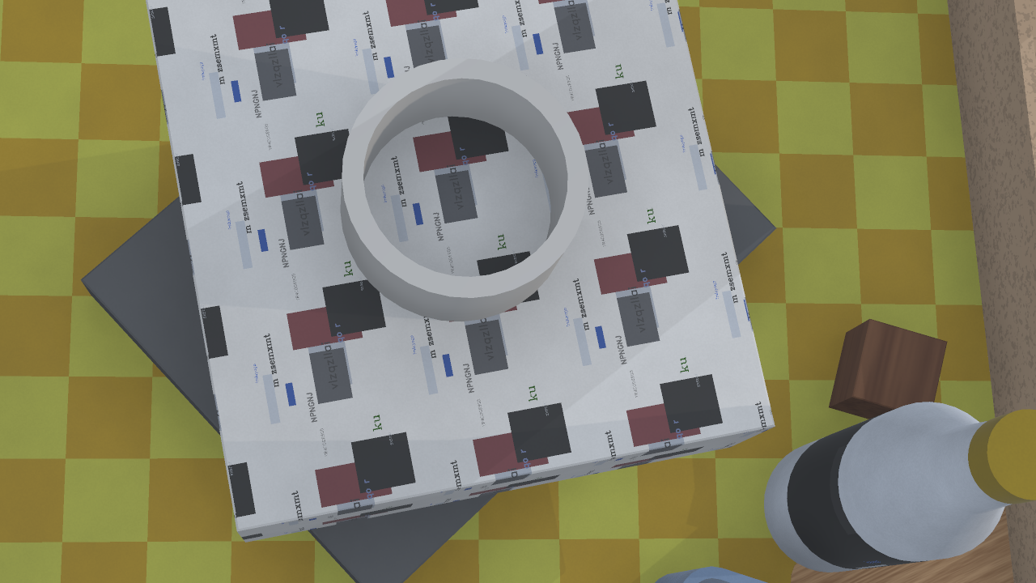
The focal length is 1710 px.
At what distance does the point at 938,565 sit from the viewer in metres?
0.787

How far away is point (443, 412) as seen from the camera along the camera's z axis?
662mm

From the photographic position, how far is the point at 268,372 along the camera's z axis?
25.87 inches

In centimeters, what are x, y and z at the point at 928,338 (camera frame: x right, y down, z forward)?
(18.5, 2.1, 76.9)

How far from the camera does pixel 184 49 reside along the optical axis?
679mm

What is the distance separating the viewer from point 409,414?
660mm

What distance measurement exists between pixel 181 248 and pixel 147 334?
0.131 feet

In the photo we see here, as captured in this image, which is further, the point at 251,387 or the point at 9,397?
the point at 9,397

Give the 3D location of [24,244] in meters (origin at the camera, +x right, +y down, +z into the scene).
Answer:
(-0.222, -0.021, 0.768)

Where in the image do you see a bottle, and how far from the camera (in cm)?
[901,487], 62.5 cm

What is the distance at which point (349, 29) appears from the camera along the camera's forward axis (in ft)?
2.257

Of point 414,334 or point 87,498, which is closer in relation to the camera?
point 414,334

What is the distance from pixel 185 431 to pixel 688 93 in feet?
0.879

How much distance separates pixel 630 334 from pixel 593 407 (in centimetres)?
3.3

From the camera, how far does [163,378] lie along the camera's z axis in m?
0.764

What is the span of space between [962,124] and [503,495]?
28.8cm

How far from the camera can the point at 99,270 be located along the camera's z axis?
2.412ft

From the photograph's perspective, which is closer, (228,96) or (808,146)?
(228,96)
